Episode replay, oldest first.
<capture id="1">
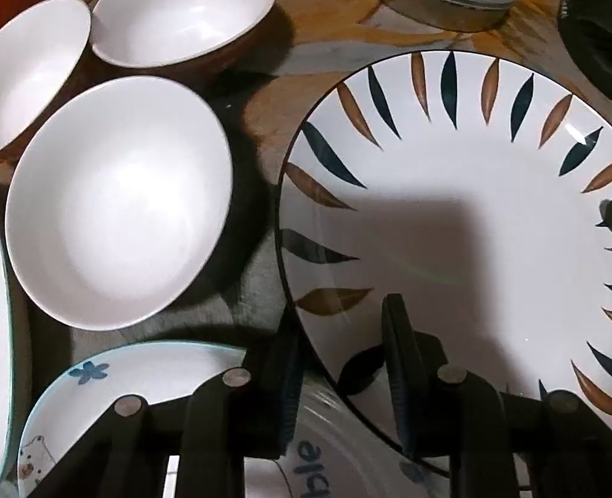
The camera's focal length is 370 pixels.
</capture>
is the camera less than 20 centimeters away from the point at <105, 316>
Yes
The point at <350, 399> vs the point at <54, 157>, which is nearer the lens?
point at <350, 399>
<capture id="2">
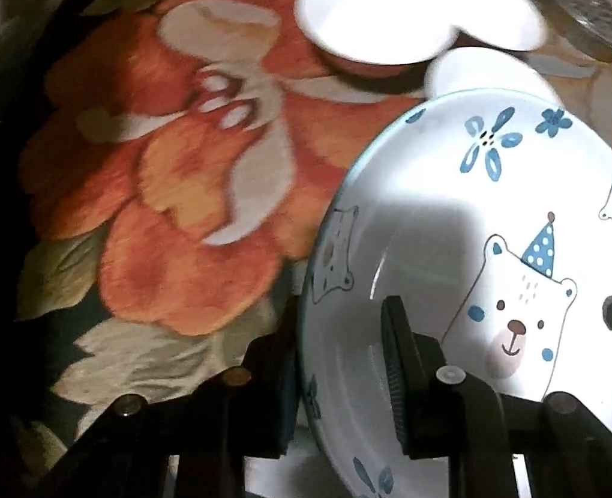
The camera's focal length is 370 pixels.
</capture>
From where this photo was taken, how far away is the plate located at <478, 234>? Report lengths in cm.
14.5
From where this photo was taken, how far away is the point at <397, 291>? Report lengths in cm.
13.6
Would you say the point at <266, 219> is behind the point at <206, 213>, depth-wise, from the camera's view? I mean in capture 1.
Yes
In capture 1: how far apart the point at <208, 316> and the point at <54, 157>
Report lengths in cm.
10.5
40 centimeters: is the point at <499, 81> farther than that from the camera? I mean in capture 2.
No
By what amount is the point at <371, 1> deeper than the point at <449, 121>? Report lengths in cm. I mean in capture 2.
11.2
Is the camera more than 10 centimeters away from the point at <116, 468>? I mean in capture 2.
No
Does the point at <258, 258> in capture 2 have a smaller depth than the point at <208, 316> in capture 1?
No
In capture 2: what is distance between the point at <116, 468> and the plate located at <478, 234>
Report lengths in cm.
15.1
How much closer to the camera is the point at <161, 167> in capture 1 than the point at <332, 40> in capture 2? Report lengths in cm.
7.9
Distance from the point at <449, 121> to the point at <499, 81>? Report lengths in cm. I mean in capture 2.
14.7
